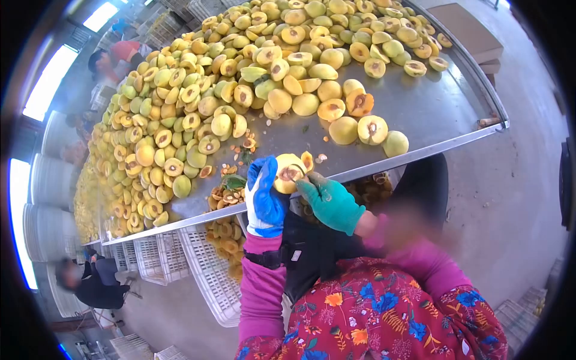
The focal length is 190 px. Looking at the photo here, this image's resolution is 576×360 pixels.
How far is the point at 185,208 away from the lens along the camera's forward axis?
54.8cm

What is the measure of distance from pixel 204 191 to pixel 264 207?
356 mm

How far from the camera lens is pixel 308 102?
1.451 feet

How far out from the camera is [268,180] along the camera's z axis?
10.80 inches

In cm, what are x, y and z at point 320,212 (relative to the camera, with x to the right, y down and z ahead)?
(4.2, 4.5, 28.0)

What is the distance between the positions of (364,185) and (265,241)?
447 mm

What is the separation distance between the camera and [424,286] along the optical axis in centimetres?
23.0

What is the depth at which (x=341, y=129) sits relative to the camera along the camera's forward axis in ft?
1.332

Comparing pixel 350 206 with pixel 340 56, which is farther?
pixel 340 56

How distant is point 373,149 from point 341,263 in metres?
0.283

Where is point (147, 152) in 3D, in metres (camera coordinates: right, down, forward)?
(-0.504, -0.110, 0.484)

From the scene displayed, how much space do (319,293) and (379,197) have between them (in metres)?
0.387

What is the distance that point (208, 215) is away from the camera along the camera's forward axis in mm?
451

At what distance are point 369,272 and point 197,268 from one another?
2.343 feet

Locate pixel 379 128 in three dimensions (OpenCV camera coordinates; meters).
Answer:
(0.198, -0.126, 0.377)

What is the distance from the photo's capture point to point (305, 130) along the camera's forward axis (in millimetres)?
463

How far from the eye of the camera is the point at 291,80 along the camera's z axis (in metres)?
0.408

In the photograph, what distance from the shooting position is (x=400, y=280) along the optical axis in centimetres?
21.6

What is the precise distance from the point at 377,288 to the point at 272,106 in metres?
0.458

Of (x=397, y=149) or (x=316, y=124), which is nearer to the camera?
(x=397, y=149)

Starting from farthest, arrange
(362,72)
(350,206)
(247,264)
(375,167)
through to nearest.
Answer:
(362,72) > (375,167) > (247,264) > (350,206)

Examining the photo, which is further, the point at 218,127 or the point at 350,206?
the point at 218,127

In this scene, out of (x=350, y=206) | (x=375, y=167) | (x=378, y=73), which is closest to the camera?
(x=350, y=206)
